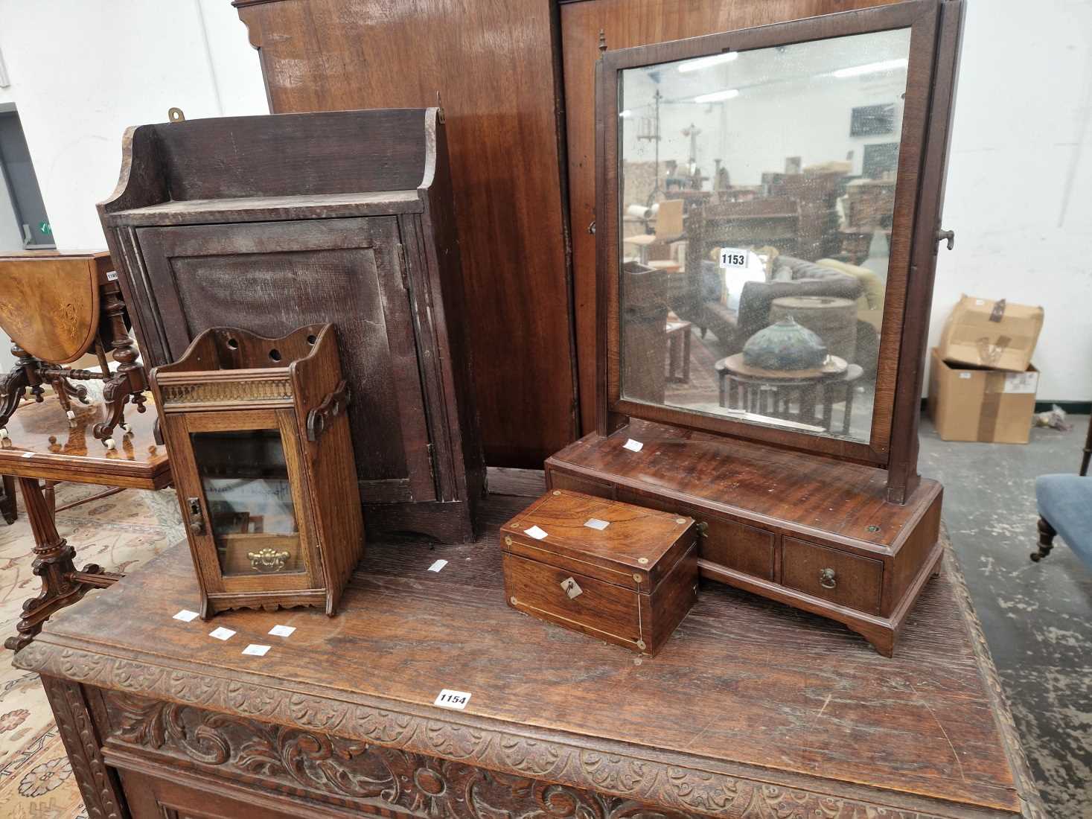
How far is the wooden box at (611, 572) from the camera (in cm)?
97.1
